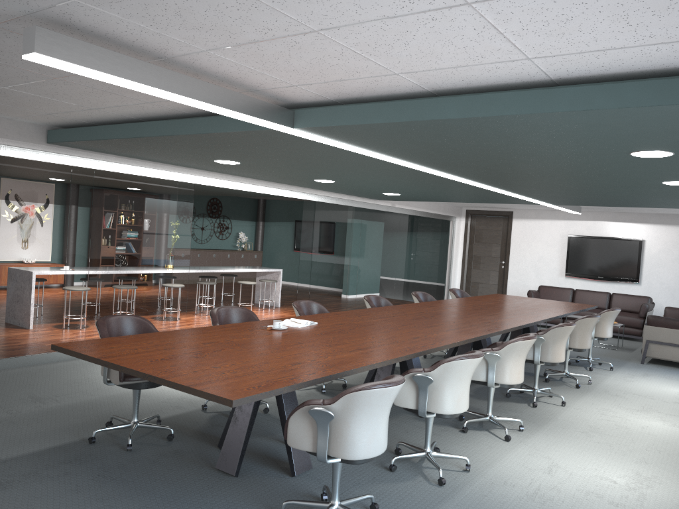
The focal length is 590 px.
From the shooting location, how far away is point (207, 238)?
14.7 meters

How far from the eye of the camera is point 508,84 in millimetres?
2875

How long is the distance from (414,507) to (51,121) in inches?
167

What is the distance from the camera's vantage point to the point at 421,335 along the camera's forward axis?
171 inches

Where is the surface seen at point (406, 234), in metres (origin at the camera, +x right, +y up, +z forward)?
(1.26, 0.37, 11.05)

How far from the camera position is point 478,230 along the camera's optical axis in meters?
12.6

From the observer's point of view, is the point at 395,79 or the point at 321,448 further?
the point at 395,79

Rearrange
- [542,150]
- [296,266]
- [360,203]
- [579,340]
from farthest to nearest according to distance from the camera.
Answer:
[296,266], [360,203], [579,340], [542,150]

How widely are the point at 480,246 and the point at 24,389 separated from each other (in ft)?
32.0

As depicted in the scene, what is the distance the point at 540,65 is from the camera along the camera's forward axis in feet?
8.34

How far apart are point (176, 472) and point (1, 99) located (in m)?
2.90

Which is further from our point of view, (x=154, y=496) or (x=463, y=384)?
(x=463, y=384)

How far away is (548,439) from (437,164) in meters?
2.27

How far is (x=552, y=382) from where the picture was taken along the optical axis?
20.4 ft

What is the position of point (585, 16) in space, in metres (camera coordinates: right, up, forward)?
(0.83, 0.80, 1.98)

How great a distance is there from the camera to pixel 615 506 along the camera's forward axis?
3.28 metres

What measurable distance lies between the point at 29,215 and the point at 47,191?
28 centimetres

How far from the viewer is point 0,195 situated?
5097mm

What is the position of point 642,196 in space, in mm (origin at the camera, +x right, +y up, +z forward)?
(3203, 613, 6208)

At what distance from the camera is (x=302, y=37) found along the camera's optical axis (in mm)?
2398

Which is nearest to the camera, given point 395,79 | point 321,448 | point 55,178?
point 321,448

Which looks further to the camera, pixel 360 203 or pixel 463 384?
pixel 360 203

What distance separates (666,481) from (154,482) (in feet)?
10.2
